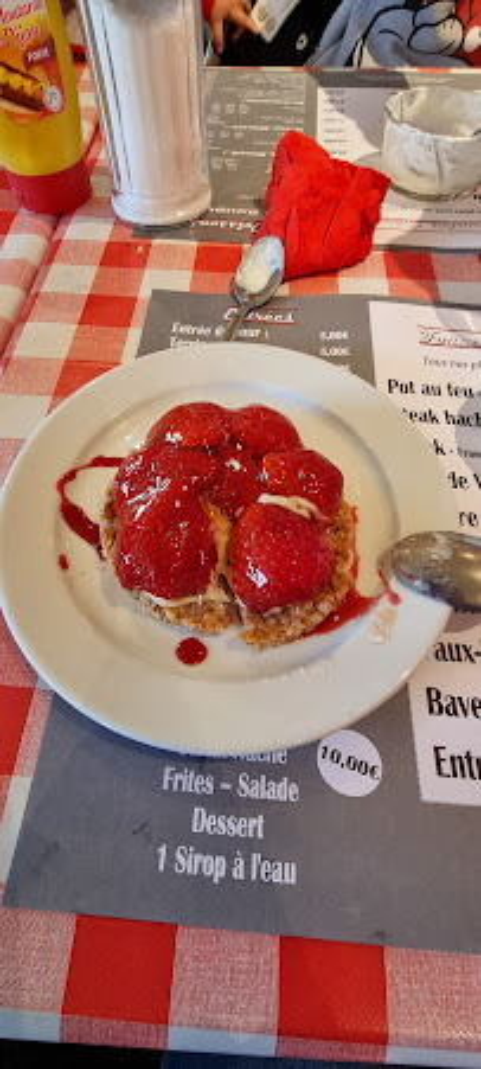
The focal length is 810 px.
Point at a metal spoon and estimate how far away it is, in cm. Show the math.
Location: (257, 278)
Edge pixels: (228, 340), (276, 238)
Apparent size = sqrt((276 - 228)**2 + (340 - 238)**2) = 113 px
Physical size ~ 6.6 cm
Depth = focal length * physical size / apparent size = 810 * 6.6 / 113 = 47.3 cm
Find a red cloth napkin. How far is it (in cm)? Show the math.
Location: (321, 207)
Edge pixels: (297, 131), (337, 269)
Apparent size = sqrt((337 - 297)**2 + (269 - 131)**2) = 144 px
Physical size ~ 8.7 cm
Depth = focal length * physical size / apparent size = 810 * 8.7 / 144 = 48.9 cm
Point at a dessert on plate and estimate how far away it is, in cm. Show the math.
Location: (231, 525)
Edge pixels: (124, 461), (344, 593)
Apparent size = sqrt((344 - 124)**2 + (593 - 461)**2) = 257 px
Physical size ~ 10.6 cm
Depth = focal length * physical size / apparent size = 810 * 10.6 / 257 = 33.4 cm
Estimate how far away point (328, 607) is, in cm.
32.9
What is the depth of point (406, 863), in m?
0.288
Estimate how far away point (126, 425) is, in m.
0.398
